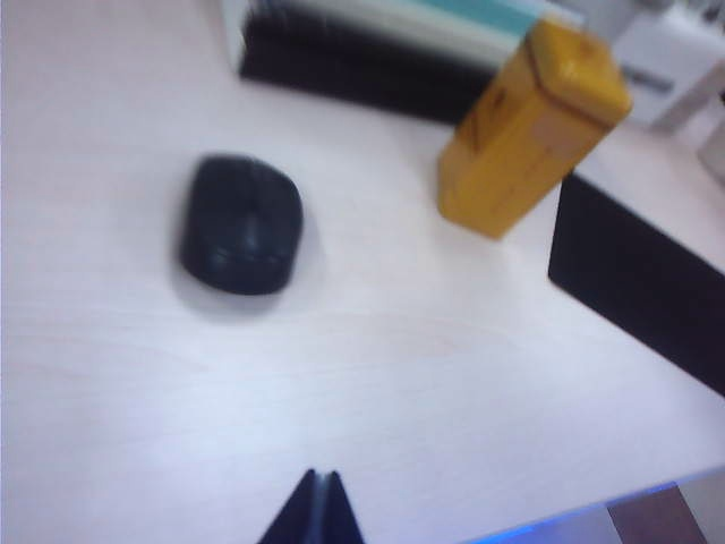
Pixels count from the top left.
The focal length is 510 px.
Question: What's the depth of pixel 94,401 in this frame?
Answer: About 0.21 m

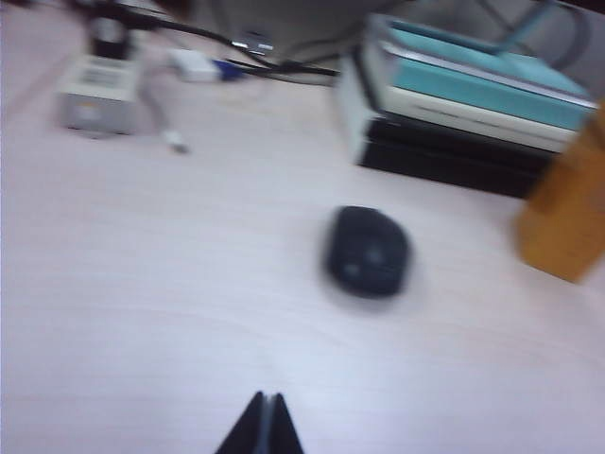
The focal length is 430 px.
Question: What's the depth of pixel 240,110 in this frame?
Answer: About 0.47 m

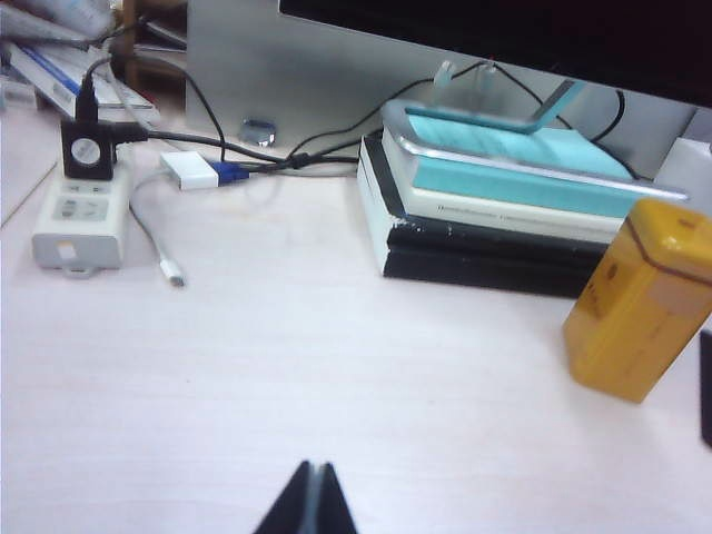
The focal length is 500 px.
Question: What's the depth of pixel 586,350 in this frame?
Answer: About 0.39 m

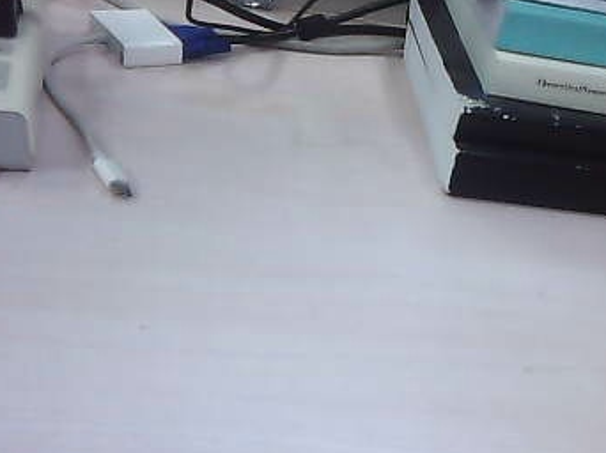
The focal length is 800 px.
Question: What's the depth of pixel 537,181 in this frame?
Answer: About 0.45 m

